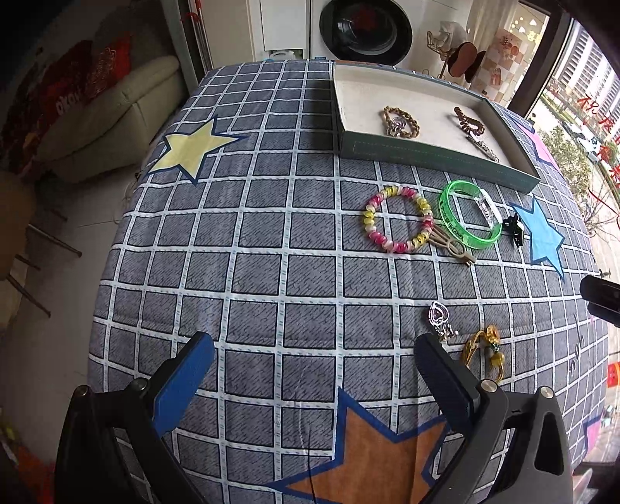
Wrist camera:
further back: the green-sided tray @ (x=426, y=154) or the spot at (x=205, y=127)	The spot at (x=205, y=127).
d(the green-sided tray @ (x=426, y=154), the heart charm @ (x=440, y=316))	16.3 cm.
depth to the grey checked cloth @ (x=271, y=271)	18.6 cm.
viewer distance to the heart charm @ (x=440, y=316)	17.0 cm.
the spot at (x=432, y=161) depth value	21.9 cm.
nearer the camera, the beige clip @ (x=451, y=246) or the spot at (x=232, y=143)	The beige clip @ (x=451, y=246).
